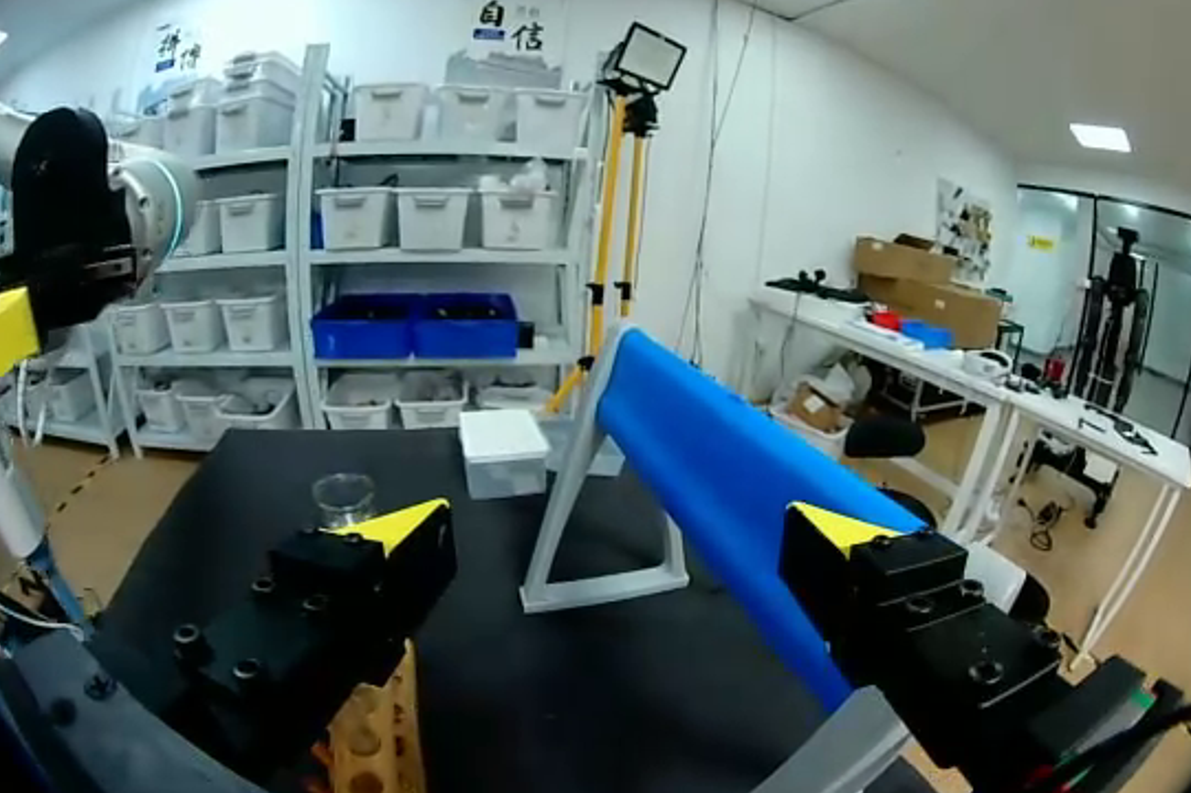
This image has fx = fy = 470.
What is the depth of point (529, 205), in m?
1.663
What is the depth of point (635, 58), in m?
1.427
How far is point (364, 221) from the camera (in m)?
1.487
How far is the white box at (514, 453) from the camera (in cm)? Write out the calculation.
Physical size ≈ 10.3 cm
Opposite edges: (464, 456), (548, 452)
Size in the image = √((548 − 464)² + (456 − 452)²) = 84 px
Depth = focal length × physical size / size in the image = 470 × 10.3 / 84 = 57.6 cm
